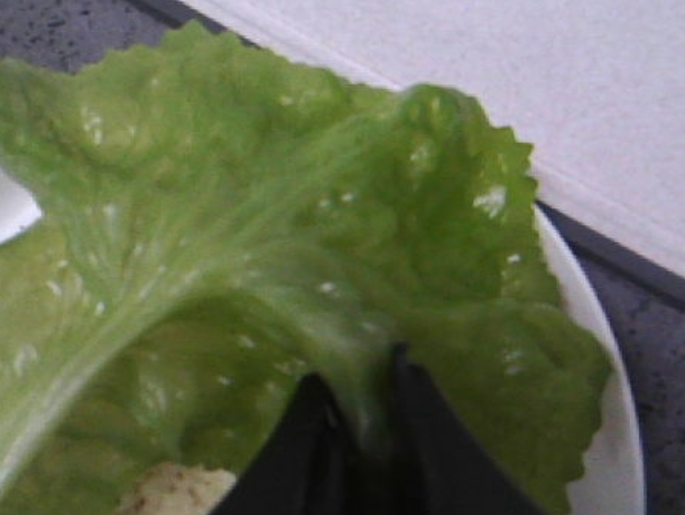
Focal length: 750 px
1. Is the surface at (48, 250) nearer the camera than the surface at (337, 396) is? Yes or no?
no
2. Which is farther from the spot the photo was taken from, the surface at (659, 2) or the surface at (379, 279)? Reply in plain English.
It's the surface at (659, 2).
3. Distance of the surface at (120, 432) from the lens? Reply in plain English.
Roughly 12.4 cm.
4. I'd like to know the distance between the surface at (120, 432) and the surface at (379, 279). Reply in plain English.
roughly 4.8 cm
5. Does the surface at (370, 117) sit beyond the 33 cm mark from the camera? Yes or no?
no
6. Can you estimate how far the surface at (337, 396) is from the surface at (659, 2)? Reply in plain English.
It comes to 15.9 cm.
